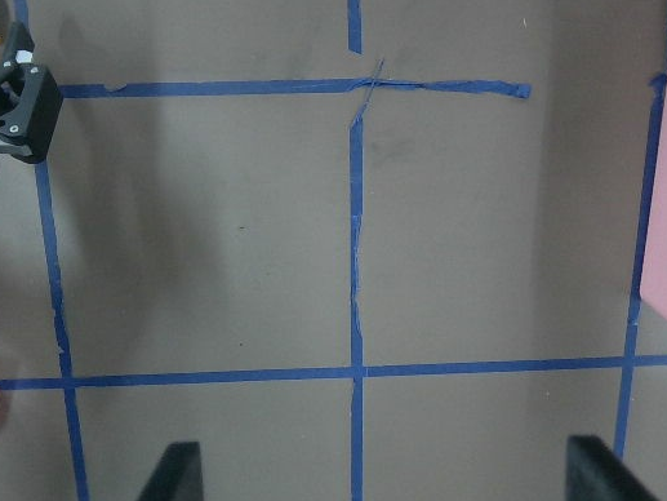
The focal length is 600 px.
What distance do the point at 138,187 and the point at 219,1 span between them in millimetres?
152

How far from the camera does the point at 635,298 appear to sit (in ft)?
1.655

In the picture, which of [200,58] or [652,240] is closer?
[200,58]

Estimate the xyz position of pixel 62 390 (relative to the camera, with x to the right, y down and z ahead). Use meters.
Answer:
(-0.228, 0.118, 0.506)

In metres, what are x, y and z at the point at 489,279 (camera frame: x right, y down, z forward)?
(0.129, 0.024, 0.495)

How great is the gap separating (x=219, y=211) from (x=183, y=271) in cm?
5.8

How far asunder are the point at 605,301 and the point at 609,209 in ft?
0.258

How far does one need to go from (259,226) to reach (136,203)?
0.321 feet

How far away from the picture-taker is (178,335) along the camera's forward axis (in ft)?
1.630

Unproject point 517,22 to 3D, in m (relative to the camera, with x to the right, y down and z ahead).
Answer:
(0.138, -0.170, 0.443)

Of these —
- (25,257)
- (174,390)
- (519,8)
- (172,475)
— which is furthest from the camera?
(174,390)

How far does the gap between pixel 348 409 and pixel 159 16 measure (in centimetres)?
35.0

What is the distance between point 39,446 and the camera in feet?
1.702

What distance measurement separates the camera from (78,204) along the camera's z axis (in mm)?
466

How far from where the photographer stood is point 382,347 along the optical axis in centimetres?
50.7

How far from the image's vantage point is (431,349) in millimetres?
509

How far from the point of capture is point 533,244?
1.603ft

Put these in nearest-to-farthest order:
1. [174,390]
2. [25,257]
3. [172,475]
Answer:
[172,475] < [25,257] < [174,390]

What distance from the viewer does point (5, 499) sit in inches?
20.91

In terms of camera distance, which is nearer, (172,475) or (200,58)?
(172,475)

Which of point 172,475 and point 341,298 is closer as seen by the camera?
point 172,475

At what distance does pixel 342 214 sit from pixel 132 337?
0.201 meters

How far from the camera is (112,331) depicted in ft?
1.621
